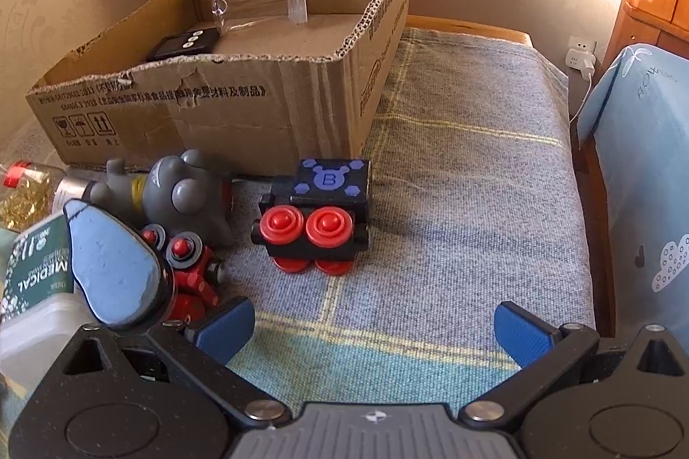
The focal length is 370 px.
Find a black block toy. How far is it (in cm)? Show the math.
Pixel: (314, 214)
Opposite edges: (261, 216), (369, 218)
Size in pixels = sqrt((369 - 261)^2 + (218 - 216)^2) = 108 px
Physical size ≈ 4.7 cm
Depth = focal length * physical size / size in pixels = 370 * 4.7 / 108 = 16.1 cm
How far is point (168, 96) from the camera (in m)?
0.163
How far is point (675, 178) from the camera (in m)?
0.466
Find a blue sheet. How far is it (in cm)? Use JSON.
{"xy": [670, 103], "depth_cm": 49.7}
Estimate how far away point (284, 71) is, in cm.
14.7
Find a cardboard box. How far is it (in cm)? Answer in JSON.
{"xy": [281, 92], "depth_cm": 15.5}
